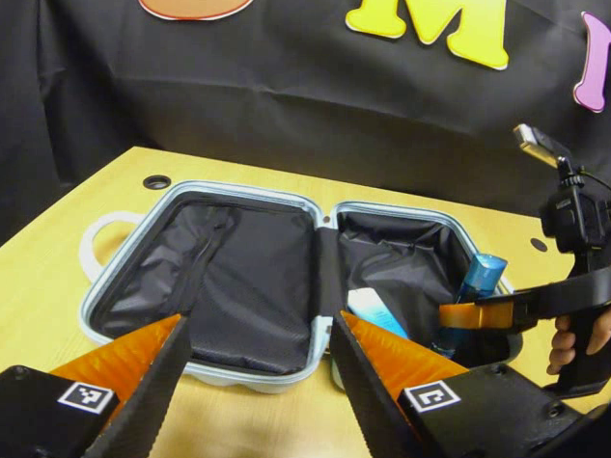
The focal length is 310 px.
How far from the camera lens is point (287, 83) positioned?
0.49m

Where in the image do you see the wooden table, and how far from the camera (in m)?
[37,293], 0.243 m

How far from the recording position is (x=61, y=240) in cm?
31.6

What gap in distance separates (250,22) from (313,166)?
0.34 m

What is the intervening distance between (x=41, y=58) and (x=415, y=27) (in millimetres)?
775

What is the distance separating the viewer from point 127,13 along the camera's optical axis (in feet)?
1.26

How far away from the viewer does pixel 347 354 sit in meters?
0.12

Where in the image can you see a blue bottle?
[471,293]

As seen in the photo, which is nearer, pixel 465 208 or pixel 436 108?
pixel 436 108

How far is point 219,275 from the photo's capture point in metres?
0.30

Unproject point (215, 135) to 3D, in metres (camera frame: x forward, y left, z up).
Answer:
(0.561, 0.177, 0.209)

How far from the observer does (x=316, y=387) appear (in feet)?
0.84

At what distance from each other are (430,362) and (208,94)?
577 mm

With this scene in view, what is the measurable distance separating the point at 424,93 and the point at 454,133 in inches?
4.45

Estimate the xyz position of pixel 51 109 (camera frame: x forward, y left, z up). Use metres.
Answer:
(0.462, 0.569, 0.290)

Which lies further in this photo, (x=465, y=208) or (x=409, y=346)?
(x=465, y=208)

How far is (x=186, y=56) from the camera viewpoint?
0.45 metres

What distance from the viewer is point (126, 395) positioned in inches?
2.83

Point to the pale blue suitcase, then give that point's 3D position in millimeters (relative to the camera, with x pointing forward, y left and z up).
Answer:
(162, 211), at (334, 168, 20)
